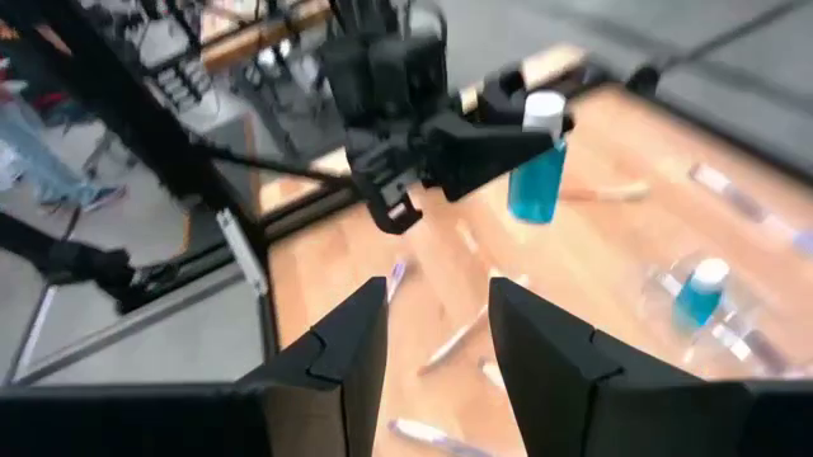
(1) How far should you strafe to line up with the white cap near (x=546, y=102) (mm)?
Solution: 77 millimeters right or so.
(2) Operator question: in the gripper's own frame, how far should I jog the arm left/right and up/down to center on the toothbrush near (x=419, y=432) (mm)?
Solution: It's 5 millimeters right and 320 millimeters down.
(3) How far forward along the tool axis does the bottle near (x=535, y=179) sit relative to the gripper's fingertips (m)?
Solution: Still 0.170 meters.
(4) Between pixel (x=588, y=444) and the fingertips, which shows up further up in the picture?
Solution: In the picture, the fingertips appear further up.
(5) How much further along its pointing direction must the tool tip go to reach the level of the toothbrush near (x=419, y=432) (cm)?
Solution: I'd say 25.1 centimeters.
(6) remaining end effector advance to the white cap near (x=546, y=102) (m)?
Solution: It's 0.170 meters.
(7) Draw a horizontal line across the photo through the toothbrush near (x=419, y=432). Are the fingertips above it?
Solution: Yes.
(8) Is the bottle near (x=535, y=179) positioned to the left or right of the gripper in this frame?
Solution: For the bottle near (x=535, y=179), it's right.
